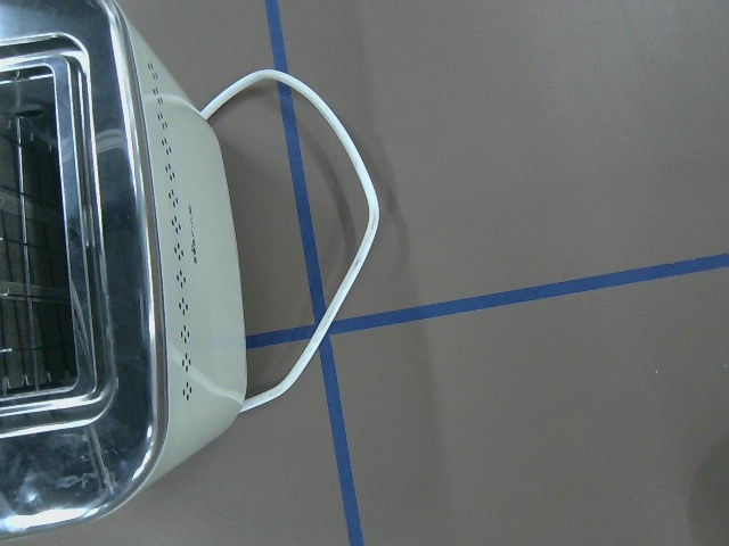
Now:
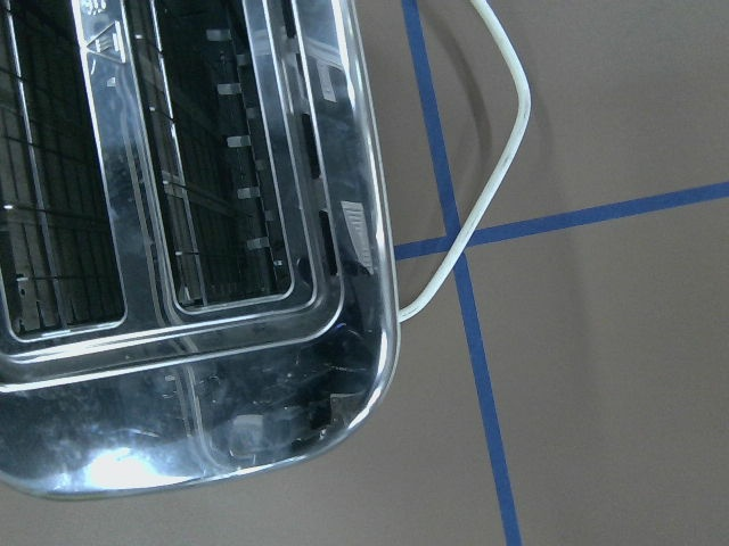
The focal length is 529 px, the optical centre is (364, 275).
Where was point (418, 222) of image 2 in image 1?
[290, 311]
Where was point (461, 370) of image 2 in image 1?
[323, 445]
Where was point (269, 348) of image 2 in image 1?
[55, 429]
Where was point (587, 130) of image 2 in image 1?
[437, 236]
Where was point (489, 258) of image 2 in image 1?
[351, 345]
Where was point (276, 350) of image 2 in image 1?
[60, 431]
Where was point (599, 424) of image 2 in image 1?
[447, 499]
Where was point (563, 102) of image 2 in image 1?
[417, 212]
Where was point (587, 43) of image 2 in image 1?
[438, 164]
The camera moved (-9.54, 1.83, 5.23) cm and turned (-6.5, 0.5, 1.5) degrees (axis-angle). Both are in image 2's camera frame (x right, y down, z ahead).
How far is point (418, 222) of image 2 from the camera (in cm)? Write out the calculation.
In image 1: (290, 311)
Lens distortion: small
Corrected for the turn = (290, 311) rotated by (6.5, -0.5, -1.5) degrees = (286, 253)
Disparity in x = 286 - 418 = -132 px
Pixels from centre = 286 - 364 = -78 px
Depth = (focal length * move right - pixels from centre * move ahead) / disparity = (529 * (-9.54) - (-78) * 5.23) / (-132) = (-5046.66 - (-407.94)) / (-132) = -4638.72 / (-132) = 35.1 cm
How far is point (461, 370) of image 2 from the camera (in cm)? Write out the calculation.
In image 1: (323, 445)
Lens distortion: small
Corrected for the turn = (323, 445) rotated by (6.5, -0.5, -1.5) degrees = (323, 382)
Disparity in x = 323 - 461 = -138 px
Pixels from centre = 323 - 364 = -41 px
Depth = (focal length * move right - pixels from centre * move ahead) / disparity = (529 * (-9.54) - (-41) * 5.23) / (-138) = (-5046.66 - (-214.43)) / (-138) = -4832.23 / (-138) = 35.0 cm
